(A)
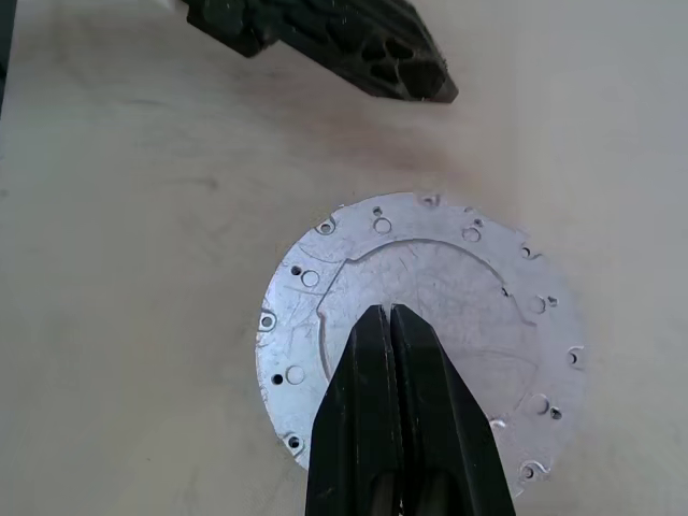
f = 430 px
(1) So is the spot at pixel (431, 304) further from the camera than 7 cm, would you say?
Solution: yes
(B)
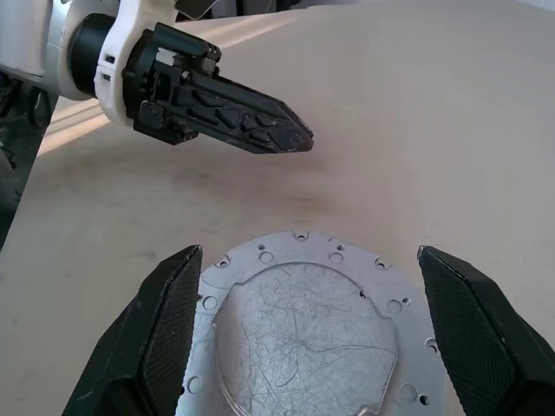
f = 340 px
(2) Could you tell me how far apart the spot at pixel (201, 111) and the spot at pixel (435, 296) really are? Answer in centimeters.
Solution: 13
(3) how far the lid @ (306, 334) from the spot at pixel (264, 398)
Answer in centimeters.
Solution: 2
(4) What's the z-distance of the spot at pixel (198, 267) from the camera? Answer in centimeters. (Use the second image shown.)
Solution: 10
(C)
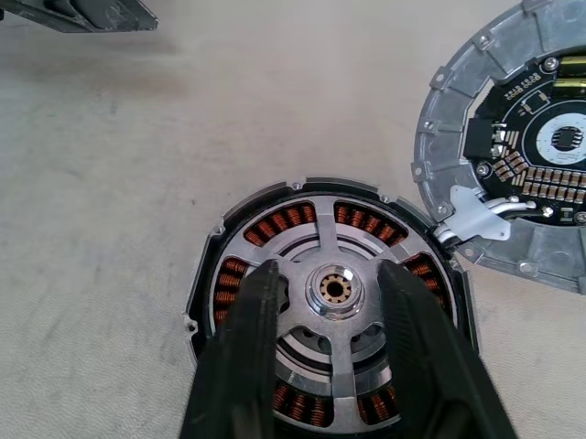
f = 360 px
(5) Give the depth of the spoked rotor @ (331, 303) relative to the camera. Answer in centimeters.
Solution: 10
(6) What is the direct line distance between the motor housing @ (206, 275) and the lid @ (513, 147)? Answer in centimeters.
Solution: 10
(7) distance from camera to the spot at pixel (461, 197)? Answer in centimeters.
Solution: 11
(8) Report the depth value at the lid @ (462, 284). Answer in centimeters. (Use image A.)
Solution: 11
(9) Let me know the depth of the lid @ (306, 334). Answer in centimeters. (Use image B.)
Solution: 10
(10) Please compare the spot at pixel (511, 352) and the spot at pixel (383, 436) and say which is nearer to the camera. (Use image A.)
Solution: spot at pixel (383, 436)
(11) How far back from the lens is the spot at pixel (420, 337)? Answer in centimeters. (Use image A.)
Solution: 8
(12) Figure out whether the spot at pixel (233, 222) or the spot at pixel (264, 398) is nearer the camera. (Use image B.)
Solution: spot at pixel (264, 398)
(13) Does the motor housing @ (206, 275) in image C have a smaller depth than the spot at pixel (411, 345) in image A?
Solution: no
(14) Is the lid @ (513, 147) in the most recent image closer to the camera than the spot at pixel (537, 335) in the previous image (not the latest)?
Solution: no
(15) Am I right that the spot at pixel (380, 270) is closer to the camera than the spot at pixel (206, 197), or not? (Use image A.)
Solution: yes
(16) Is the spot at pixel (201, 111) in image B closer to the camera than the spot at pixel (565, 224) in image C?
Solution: no
